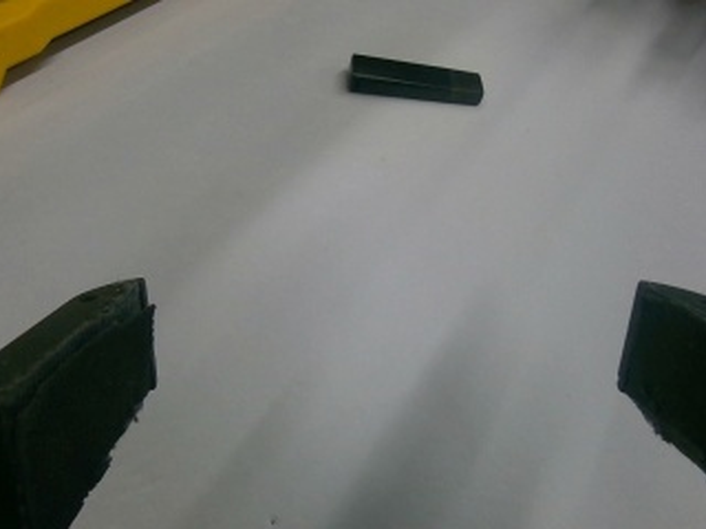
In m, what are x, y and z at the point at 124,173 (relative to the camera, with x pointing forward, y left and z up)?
(0.178, 0.086, 0.035)

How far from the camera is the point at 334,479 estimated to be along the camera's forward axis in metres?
0.130

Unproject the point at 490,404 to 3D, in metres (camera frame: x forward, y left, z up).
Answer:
(0.148, -0.042, -0.043)

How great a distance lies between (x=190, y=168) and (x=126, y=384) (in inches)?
4.86

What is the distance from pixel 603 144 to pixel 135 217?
207mm

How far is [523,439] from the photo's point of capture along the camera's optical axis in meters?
0.143

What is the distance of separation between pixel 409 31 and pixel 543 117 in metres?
0.086

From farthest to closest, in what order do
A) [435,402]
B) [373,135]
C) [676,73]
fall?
1. [676,73]
2. [373,135]
3. [435,402]

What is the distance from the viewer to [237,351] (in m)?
0.146

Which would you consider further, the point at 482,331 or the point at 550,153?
the point at 550,153

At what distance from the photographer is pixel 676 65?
0.899 ft

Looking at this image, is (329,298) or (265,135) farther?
(265,135)

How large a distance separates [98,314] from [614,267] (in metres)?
0.179

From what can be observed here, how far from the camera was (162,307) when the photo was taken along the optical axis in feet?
0.494

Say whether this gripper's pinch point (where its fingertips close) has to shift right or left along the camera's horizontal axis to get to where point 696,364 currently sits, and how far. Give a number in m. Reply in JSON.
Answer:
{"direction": "right", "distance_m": 0.045}

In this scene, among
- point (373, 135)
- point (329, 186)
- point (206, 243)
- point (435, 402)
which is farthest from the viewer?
point (373, 135)

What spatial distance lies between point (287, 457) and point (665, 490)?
0.360 feet

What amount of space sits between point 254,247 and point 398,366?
6.4cm

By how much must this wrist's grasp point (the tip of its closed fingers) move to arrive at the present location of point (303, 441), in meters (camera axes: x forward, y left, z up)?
(0.021, 0.022, -0.042)

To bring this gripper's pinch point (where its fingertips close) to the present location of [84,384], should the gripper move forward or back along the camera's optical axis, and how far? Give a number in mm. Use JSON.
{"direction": "back", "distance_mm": 47}

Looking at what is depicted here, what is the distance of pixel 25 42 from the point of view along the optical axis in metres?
0.186

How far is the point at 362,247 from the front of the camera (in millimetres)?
174

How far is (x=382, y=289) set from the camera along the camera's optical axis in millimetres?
166

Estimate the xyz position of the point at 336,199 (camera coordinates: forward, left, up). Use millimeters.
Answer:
(185, 6, 25)

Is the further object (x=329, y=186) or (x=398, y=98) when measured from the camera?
(x=398, y=98)

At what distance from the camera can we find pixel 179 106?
0.202 meters

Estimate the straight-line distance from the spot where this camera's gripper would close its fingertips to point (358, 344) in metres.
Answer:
0.044
